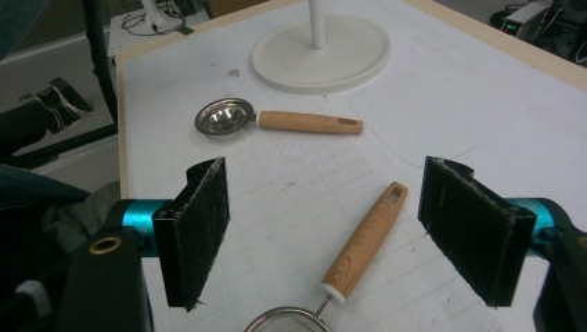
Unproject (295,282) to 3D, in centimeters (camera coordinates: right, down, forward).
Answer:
(0.1, 9.4, 24.1)

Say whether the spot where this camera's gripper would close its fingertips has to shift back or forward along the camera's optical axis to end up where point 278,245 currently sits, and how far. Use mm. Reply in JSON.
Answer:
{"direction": "forward", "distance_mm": 152}

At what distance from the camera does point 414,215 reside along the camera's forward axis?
0.265m

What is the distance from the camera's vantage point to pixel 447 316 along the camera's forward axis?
211 mm

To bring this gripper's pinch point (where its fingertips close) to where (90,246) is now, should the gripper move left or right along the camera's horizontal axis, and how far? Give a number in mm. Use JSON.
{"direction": "left", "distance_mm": 51}

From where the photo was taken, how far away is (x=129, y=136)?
0.398m

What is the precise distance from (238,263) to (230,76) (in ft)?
0.985

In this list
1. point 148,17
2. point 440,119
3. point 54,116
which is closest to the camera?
point 440,119

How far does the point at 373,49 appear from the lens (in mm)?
429

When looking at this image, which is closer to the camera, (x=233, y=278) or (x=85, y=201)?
(x=233, y=278)

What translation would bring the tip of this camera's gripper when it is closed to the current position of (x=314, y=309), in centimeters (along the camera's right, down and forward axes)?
(0.7, 10.2, 11.4)

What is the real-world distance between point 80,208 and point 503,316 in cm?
49.8

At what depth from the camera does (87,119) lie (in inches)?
63.44

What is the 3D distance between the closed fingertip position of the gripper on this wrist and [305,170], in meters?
0.203

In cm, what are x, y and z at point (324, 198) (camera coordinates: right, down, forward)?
(3.0, 3.2, 28.9)

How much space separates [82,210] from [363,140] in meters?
0.396

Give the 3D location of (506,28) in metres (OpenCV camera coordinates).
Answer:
(1.016, -0.656, 1.429)

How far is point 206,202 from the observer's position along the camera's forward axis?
0.087m

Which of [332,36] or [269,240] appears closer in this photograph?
[269,240]

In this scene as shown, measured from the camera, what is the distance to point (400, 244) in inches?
9.83

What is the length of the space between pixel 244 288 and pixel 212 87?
0.997 ft

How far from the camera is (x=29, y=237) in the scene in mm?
357

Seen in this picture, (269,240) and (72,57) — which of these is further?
(72,57)

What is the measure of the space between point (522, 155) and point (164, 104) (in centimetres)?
44.2

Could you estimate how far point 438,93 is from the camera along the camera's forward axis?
36.6 centimetres

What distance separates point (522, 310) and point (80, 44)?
2.933 meters

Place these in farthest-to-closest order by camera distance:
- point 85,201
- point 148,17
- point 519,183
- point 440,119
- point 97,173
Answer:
1. point 148,17
2. point 97,173
3. point 85,201
4. point 440,119
5. point 519,183
